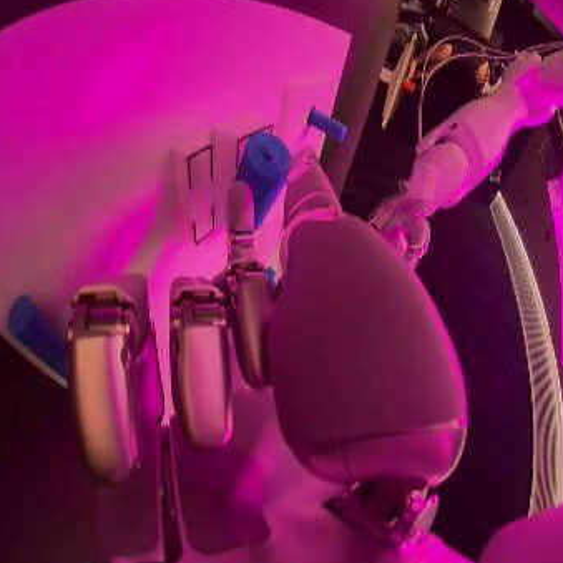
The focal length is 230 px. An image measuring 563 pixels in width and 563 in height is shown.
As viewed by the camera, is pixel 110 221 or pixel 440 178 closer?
pixel 110 221

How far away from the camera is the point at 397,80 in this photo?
3.769 ft

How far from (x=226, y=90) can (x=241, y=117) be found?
24 mm

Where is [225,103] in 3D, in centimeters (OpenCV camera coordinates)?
(-3.6, -8.9, 12.0)

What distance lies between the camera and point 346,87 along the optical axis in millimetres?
301

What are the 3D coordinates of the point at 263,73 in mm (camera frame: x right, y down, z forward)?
(-14, -119, 133)

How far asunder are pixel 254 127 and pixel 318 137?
0.176m

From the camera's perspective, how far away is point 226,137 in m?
0.121

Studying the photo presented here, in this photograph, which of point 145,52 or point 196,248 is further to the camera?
point 196,248

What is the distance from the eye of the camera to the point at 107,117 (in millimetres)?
66

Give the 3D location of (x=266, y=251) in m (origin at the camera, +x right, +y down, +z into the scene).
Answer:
(-0.020, -0.033, 0.304)

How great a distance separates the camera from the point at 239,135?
12.5 centimetres

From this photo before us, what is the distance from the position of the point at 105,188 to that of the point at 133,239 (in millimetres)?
32

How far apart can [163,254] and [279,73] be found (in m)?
0.142

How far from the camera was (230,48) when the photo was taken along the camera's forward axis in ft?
0.325

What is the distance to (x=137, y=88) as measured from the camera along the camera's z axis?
0.071 meters

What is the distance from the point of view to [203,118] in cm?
11.2

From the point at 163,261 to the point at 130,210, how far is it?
0.045 meters

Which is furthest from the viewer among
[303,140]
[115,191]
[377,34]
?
[377,34]

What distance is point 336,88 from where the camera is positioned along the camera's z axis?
0.842 feet

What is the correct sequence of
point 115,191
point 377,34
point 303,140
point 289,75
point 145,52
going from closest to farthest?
point 145,52 < point 115,191 < point 289,75 < point 303,140 < point 377,34

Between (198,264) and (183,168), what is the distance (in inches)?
3.18

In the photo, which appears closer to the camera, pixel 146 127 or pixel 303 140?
pixel 146 127
